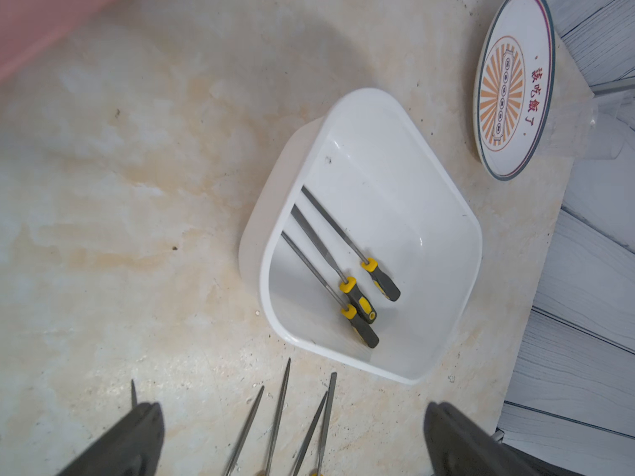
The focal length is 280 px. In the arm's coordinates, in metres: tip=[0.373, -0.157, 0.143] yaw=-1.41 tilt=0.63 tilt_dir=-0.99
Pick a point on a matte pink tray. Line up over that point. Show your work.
Matte pink tray: pixel (3, 22)
Spot straight below the gripper: (182, 288)
Offset right in the picture ≈ -0.069 m
Offset up in the picture ≈ 0.136 m
Picture right, in the arm's axes = (cos(yaw), sin(yaw)) = (cos(-1.41), sin(-1.41)) = (0.160, -0.987)
Picture up, in the arm's axes = (-sin(yaw), cos(yaw)) = (0.987, 0.160)
Move = offset right × picture right + offset up × picture up = -0.069 × (0.160, -0.987) + 0.136 × (0.987, 0.160) = (0.123, 0.090) m
New position = tip + move = (0.373, -0.157) + (0.123, 0.090) = (0.496, -0.067) m
Length of the move = √(0.123² + 0.090²) = 0.152 m
Lined up before moving (within 0.02 m)? 0.152 ≥ 0.02, so no
